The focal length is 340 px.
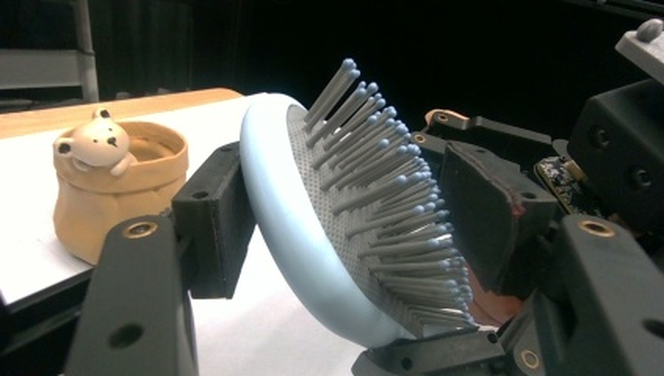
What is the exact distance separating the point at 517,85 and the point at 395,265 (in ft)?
3.740

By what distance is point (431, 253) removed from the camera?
0.288 ft

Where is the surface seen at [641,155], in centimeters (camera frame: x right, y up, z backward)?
(9.7, 1.0, -10.6)

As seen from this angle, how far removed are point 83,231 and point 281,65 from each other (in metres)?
1.386

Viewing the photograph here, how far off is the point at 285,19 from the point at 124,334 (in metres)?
1.543

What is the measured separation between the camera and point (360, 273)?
8.6 centimetres

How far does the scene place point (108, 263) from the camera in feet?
0.210

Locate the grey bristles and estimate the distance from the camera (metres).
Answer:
[384, 188], 0.089 metres

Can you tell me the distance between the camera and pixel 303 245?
8.0 centimetres

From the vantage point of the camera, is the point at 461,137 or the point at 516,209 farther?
the point at 461,137

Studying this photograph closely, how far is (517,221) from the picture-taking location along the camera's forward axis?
2.89 inches

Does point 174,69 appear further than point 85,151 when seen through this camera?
Yes

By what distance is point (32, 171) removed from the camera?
0.959 ft

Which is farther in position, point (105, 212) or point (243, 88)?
point (243, 88)

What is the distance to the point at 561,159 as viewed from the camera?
13.8 centimetres

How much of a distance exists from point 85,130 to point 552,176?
0.226 m

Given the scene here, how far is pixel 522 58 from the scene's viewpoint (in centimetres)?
100.1

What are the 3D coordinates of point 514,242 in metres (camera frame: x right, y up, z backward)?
(0.040, -0.012, -0.074)
